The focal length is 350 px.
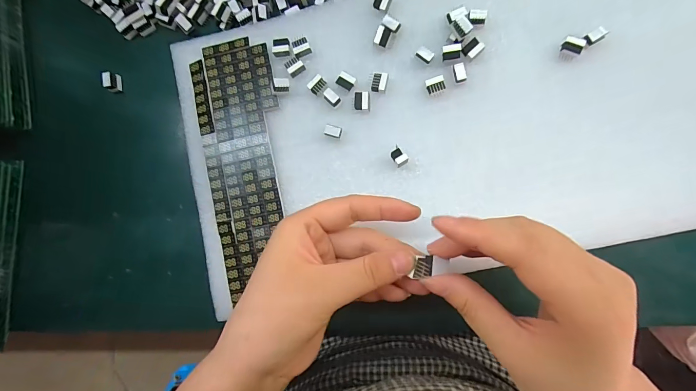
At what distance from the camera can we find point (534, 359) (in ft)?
0.528

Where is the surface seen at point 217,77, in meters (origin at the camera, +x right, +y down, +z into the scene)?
(-0.097, -0.088, 0.260)

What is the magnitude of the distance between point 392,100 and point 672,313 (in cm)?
24.1

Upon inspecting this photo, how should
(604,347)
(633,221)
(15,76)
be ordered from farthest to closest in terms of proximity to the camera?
(15,76) > (633,221) > (604,347)

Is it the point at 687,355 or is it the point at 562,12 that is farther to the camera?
the point at 687,355

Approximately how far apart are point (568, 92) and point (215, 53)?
0.254 m

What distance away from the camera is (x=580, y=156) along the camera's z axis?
24.0 cm

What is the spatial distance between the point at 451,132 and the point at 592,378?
0.523 feet

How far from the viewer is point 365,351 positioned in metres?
0.311

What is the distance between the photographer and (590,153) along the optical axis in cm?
23.9

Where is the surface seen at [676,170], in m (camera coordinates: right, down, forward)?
(0.220, -0.017, 0.233)

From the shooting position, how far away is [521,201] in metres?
0.240

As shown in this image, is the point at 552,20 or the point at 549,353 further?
the point at 552,20

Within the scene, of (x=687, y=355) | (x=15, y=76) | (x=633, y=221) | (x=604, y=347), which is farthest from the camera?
(x=687, y=355)

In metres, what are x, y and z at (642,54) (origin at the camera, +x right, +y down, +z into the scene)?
(0.197, -0.095, 0.233)

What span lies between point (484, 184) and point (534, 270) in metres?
0.108

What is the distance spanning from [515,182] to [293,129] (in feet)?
0.530

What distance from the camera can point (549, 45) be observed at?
238 mm

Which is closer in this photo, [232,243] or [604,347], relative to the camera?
[604,347]

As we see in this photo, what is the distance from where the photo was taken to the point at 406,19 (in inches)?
9.77

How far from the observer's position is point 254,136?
0.830ft

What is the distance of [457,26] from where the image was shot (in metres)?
0.229

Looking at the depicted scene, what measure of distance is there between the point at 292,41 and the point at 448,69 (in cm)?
11.4
